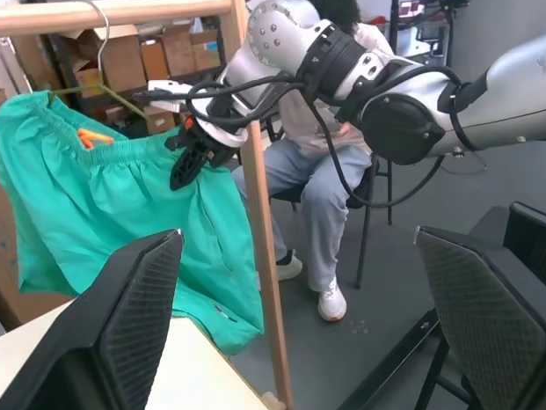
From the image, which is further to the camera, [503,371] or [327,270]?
[327,270]

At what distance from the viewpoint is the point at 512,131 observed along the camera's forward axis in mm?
259

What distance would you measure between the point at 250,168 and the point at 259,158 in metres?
0.027

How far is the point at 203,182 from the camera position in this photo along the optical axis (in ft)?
1.393

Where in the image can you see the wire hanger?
[98,86]

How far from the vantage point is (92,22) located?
0.384 metres

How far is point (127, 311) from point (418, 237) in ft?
0.281

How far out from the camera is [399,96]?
288 millimetres

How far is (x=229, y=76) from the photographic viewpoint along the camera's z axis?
364mm

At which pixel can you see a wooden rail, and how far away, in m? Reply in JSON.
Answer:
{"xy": [115, 13], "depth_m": 0.388}

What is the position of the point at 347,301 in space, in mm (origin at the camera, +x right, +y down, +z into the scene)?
(273, 354, 1259)

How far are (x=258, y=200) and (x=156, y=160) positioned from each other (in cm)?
25.7

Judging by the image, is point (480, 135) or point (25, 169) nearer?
point (480, 135)

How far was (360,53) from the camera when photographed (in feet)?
1.025

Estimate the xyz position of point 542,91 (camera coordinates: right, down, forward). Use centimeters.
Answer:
(18.5, -7.8, 23.5)

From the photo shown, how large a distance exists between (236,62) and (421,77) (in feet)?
0.588

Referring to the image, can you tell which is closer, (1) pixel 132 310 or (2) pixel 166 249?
(1) pixel 132 310

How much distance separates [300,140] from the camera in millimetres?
1092

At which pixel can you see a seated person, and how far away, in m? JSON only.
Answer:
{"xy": [312, 172], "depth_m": 1.128}

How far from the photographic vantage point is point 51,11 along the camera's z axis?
36.5cm
